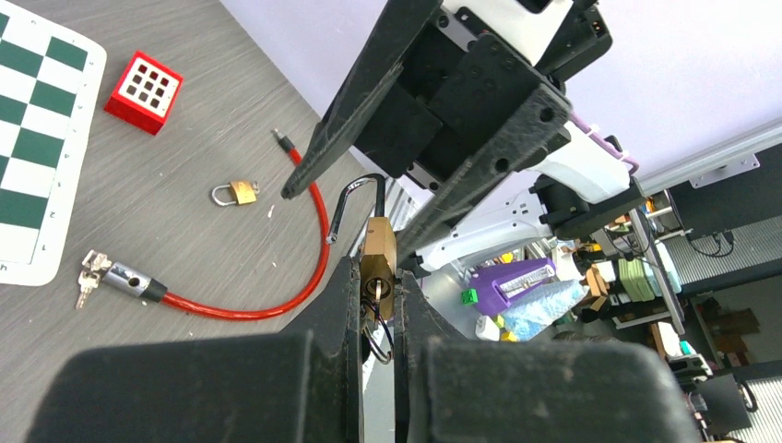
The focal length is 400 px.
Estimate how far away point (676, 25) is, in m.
0.632
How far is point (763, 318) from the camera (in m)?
3.797
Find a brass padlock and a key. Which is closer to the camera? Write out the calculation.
Brass padlock: at (245, 189), depth ~ 59.9 cm
Key: at (88, 277), depth ~ 41.2 cm
Depths: 41.2 < 59.9
Closer to the camera: key
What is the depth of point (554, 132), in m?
0.192
